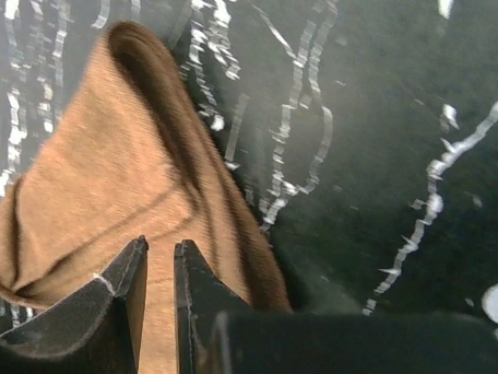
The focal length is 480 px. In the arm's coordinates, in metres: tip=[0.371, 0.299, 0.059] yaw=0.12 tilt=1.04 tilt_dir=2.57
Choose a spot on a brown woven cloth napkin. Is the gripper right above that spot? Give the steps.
Brown woven cloth napkin: at (128, 179)
Spot straight below the gripper: (229, 227)
Offset right in the image ~ -0.060 m
Offset up in the image ~ 0.006 m
Image right, in the arm's axes = (cos(yaw), sin(yaw)) = (cos(0.12), sin(0.12)) = (0.993, 0.120)
Image up, in the arm's axes = (-sin(yaw), cos(yaw)) = (-0.120, 0.993)
Move = offset right * image right + offset up * image up = -0.060 * (0.993, 0.120) + 0.006 * (-0.120, 0.993) = (-0.060, -0.001) m
New position = tip + move = (0.371, 0.299) + (-0.060, -0.001) = (0.311, 0.298) m
Distance to move = sqrt((-0.060)**2 + (-0.001)**2) = 0.060 m
Lined up (within 0.02 m)? 0.060 >= 0.02, so no
